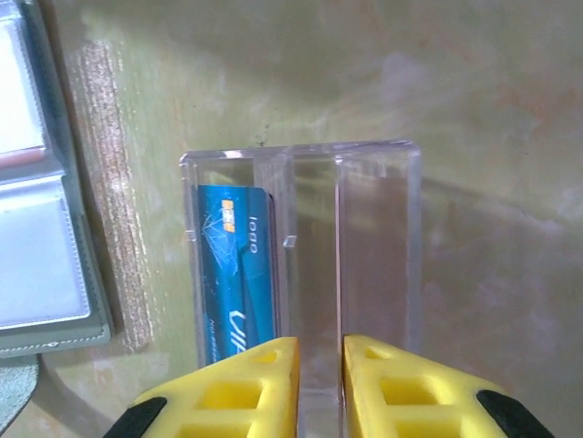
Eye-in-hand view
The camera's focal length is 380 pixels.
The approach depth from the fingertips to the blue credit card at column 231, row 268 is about 34 millimeters.
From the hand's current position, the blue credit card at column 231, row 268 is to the left.
